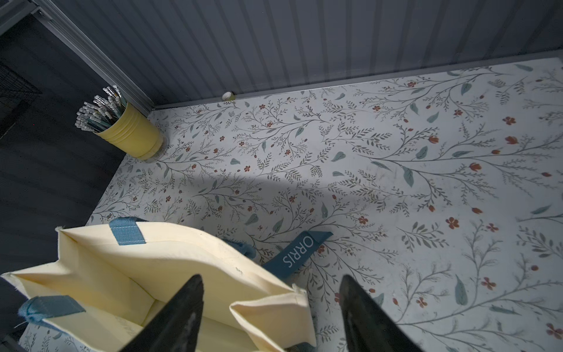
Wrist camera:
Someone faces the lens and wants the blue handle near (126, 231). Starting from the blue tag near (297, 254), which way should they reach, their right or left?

right

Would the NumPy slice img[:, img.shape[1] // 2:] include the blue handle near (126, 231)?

no

